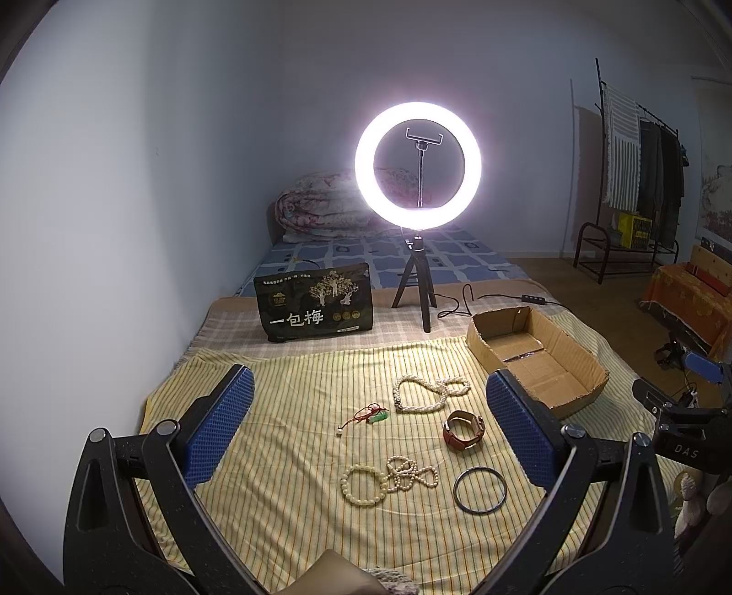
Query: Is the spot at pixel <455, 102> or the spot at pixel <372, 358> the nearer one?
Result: The spot at pixel <372, 358>
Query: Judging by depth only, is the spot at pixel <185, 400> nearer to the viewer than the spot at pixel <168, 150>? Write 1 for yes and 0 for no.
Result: 1
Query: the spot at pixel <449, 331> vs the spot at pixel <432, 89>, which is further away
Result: The spot at pixel <432, 89>
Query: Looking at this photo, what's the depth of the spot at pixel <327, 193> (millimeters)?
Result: 1257 mm
